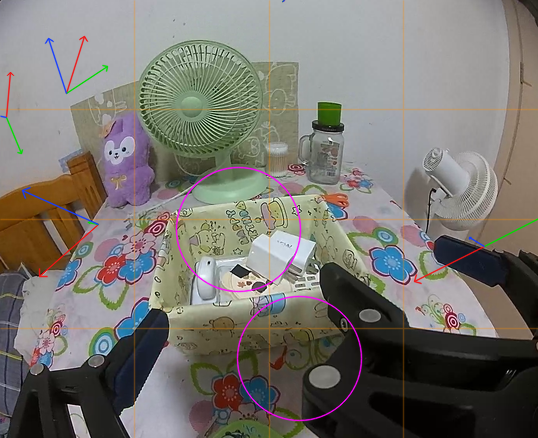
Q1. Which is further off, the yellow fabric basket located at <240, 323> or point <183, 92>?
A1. Point <183, 92>.

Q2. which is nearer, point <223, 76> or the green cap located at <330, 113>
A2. Point <223, 76>.

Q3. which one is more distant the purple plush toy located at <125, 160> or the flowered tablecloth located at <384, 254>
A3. The purple plush toy.

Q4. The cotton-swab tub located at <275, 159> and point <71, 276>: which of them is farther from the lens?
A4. The cotton-swab tub located at <275, 159>.

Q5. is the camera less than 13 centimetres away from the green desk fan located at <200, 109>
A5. No.

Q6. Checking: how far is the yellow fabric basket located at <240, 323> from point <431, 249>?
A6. 36.3 centimetres.

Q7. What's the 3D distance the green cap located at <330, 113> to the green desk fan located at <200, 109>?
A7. 26.6 centimetres.

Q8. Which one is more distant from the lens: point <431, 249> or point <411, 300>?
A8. Point <431, 249>.

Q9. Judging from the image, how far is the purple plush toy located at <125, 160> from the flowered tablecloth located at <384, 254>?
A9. 54.9 centimetres.

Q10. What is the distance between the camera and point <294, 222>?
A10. 31.8 centimetres.

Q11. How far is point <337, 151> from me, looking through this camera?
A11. 49.6 centimetres.

